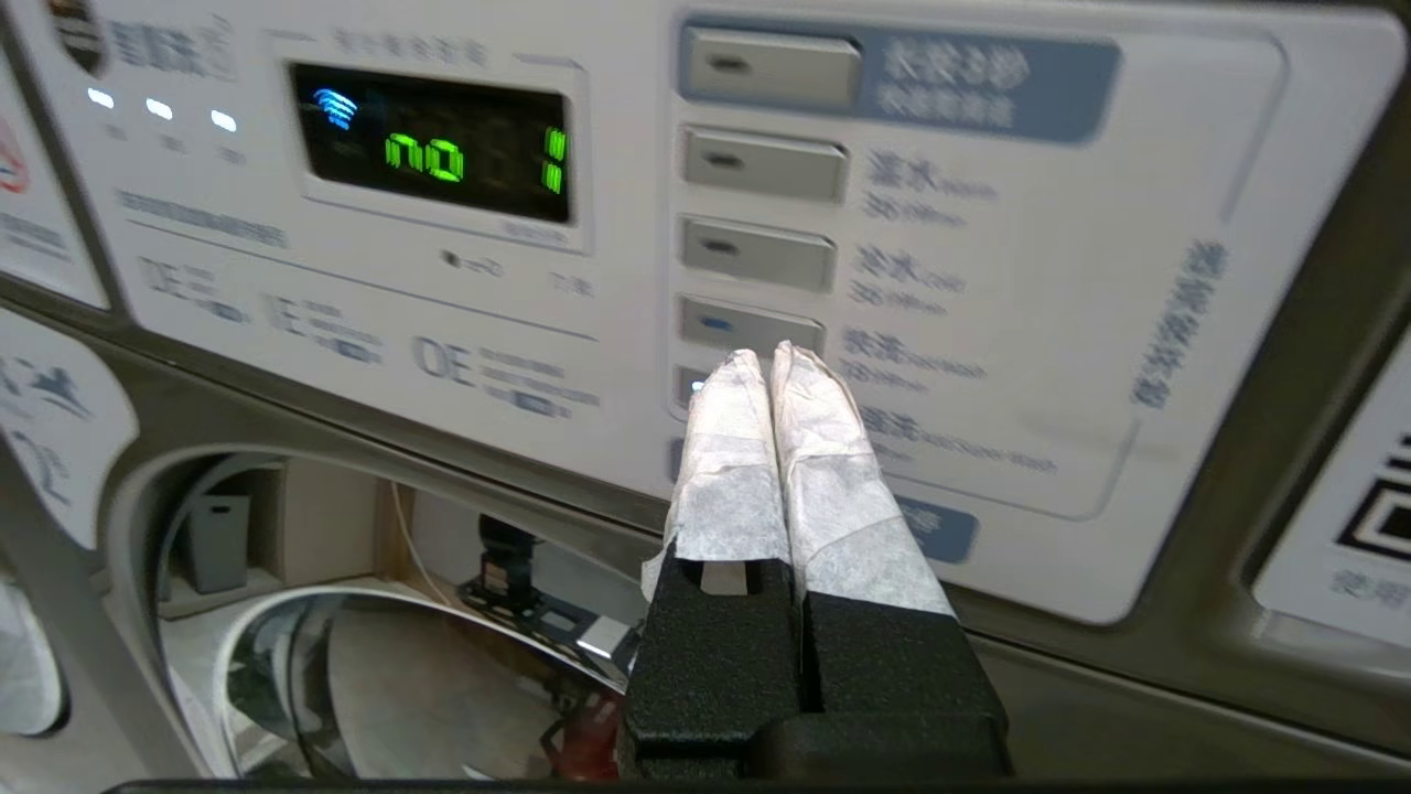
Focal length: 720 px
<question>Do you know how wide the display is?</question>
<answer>2.7 centimeters.</answer>
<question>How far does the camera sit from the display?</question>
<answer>16.3 centimeters.</answer>
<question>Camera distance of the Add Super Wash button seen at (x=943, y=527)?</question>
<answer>15.4 centimeters.</answer>
